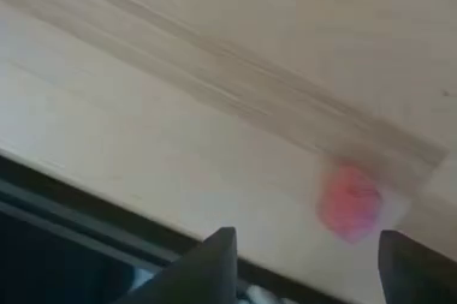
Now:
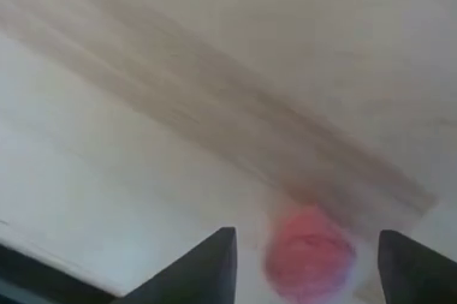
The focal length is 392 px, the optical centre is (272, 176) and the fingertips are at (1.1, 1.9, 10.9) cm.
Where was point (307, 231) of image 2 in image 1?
[347, 185]
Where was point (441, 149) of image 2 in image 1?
[448, 115]
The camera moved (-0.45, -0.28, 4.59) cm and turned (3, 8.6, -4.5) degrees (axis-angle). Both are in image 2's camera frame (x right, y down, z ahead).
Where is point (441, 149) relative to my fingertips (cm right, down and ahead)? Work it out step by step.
In image 1: (448, 115)
Lens distortion: small
With the camera's turn undone = (448, 115) rotated by (-3, -8.6, 4.5) degrees = (384, 149)
Disparity in x = 384 − 441 = -57 px
Pixels from centre = 384 − 272 = 112 px
Depth = (focal length × move right − pixels from centre × move ahead) ÷ disparity = (392 × (-0.45) − 112 × 4.59) ÷ (-57) = (-176.4 − 514.08) ÷ (-57) = -690.48 ÷ (-57) = 12.1 cm
Right of the camera = (x − centre x) × depth ÷ focal length = (441 − 272) × 12.1 ÷ 392 = 5.2 cm
Down from the camera = (y − centre y) × depth ÷ focal length = (149 − 176) × 12.1 ÷ 392 = -0.8 cm
Offset = (right, down, depth) − fingertips = (5.2, -0.8, 12.1) − (1.1, 1.9, 10.9) = (4.1, -2.7, 1.2) cm
Between the fingers? no
